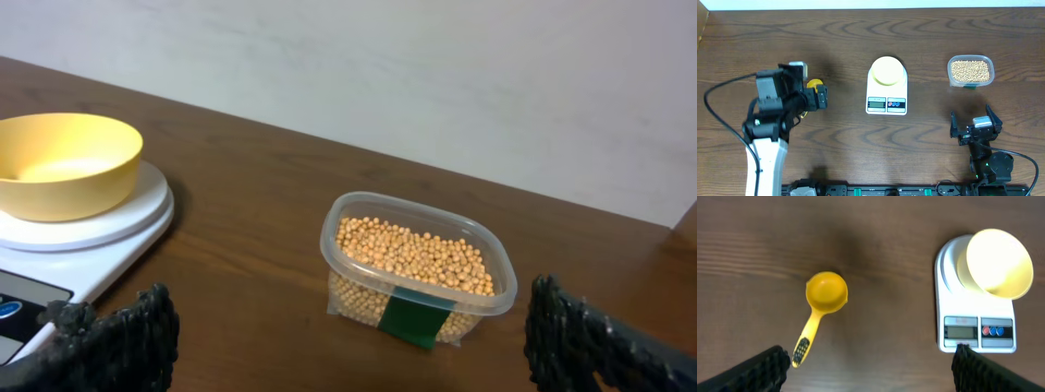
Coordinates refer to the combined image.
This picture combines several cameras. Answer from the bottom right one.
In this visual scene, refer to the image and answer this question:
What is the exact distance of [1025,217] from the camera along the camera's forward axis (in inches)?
16.85

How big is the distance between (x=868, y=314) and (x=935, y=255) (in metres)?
0.183

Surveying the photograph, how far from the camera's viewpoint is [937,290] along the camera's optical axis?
1.057 ft

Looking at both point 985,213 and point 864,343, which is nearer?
point 864,343

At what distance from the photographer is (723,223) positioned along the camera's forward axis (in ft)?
1.002

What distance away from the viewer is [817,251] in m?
0.321

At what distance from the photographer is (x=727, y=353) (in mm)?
260

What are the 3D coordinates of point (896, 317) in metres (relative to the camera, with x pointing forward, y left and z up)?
(0.315, -0.042, -0.043)

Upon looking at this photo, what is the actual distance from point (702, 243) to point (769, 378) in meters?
0.342

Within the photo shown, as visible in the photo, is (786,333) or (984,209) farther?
(984,209)

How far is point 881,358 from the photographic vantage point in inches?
11.58

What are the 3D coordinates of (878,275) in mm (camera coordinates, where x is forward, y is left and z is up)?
(329, -11, 35)

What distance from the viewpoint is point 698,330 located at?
26.1 cm

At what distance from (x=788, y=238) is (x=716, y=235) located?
0.115 m

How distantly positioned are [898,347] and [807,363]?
150mm

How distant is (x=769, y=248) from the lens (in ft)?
1.010
